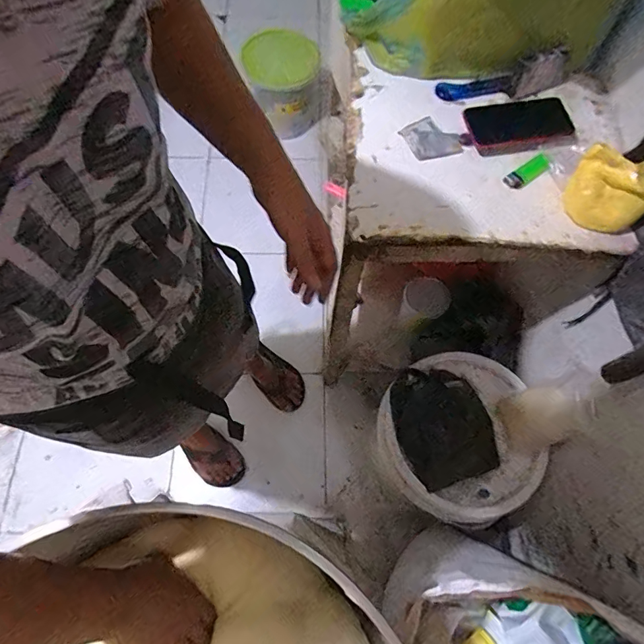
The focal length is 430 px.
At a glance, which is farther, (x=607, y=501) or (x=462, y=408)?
(x=462, y=408)

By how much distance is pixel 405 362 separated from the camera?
3.475 feet

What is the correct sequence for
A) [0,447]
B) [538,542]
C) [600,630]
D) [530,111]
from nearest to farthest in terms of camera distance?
[600,630] < [530,111] < [538,542] < [0,447]

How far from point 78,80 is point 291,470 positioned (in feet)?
3.604

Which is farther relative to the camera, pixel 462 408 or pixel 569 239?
pixel 462 408

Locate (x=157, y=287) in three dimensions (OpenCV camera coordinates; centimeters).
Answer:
(-12.9, -2.7, 33.6)

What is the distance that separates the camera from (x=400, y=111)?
65.4 centimetres

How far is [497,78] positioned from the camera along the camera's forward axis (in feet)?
2.197

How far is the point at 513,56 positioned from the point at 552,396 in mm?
580

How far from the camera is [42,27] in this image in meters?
0.172

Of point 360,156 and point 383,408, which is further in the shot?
point 383,408

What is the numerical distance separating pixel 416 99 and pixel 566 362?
20.60 inches

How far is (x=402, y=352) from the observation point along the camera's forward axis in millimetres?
1061

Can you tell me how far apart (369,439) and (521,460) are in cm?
41.7

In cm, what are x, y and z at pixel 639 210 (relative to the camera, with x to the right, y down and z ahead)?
(40.6, -14.3, 54.9)

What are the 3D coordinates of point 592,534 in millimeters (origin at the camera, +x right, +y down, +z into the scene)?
(445, 351, 706)

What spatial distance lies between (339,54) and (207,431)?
3.487ft

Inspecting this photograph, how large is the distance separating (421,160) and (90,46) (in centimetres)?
51.8

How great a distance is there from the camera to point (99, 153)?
220 mm

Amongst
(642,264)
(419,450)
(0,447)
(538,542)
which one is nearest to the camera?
(642,264)

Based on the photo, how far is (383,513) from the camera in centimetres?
107.2

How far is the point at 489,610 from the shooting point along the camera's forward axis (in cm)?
48.6

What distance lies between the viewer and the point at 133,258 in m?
0.306
